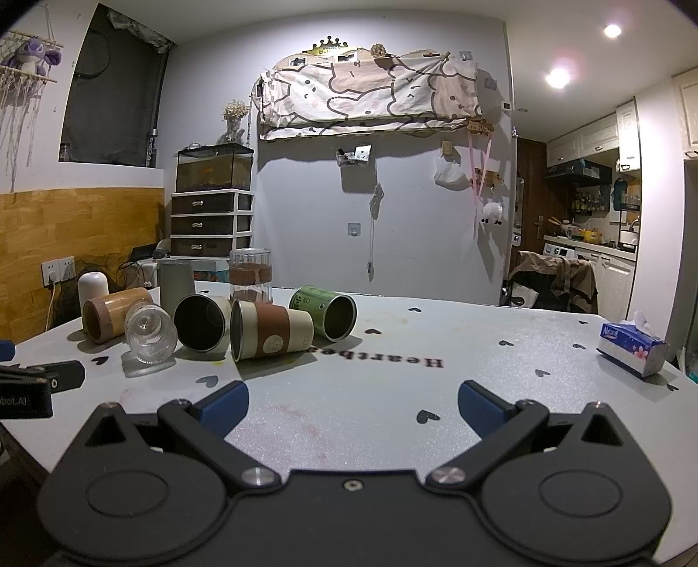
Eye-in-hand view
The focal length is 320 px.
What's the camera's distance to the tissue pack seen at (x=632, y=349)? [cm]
37.5

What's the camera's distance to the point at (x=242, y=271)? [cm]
50.6

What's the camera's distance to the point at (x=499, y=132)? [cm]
113.1

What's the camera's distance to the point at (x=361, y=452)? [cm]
25.8

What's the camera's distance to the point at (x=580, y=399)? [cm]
32.6

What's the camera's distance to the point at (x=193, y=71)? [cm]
123.8

